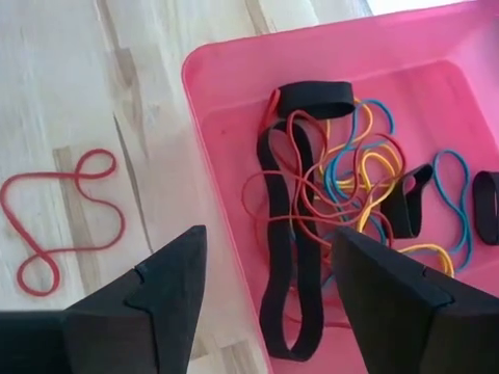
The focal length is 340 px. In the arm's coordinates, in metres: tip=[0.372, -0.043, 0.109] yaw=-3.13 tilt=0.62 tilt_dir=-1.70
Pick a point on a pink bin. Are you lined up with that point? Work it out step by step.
Pink bin: pixel (466, 63)
Where the gripper would land if lowered vertically: (240, 260)
Offset right in the picture ≈ 0.194 m
Offset up in the picture ≈ 0.166 m
Picture right, in the arm's axes = (cos(yaw), sin(yaw)) = (cos(-3.13), sin(-3.13)) = (-1.000, -0.012)
Picture up, in the arm's axes = (-sin(yaw), cos(yaw)) = (0.012, -1.000)
Move = offset right × picture right + offset up × picture up = 0.194 × (-1.000, -0.012) + 0.166 × (0.012, -1.000) = (-0.192, -0.168) m
Target = tip + move = (0.372, -0.043) + (-0.192, -0.168) = (0.180, -0.211) m
Length of the move = √((-0.192)² + (-0.168)²) = 0.255 m
Lined up (within 0.02 m)? 0.255 ≥ 0.02, so no
